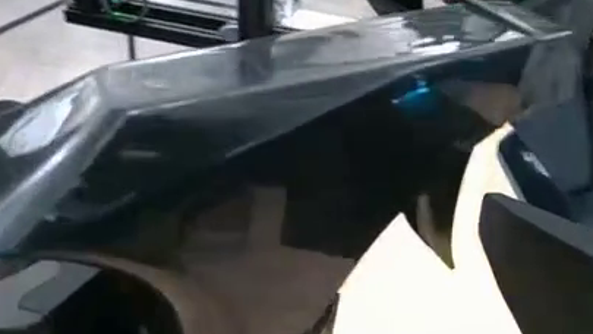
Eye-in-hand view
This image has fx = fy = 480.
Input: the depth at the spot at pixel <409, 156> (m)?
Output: 0.075 m
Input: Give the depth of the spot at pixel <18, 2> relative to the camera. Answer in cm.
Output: 262.9 cm
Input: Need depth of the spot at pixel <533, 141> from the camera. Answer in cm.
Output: 19.8 cm
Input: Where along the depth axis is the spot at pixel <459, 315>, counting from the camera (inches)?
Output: 12.8 in
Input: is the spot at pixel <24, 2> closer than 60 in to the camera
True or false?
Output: false
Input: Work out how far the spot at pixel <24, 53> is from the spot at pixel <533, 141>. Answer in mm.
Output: 2441 mm
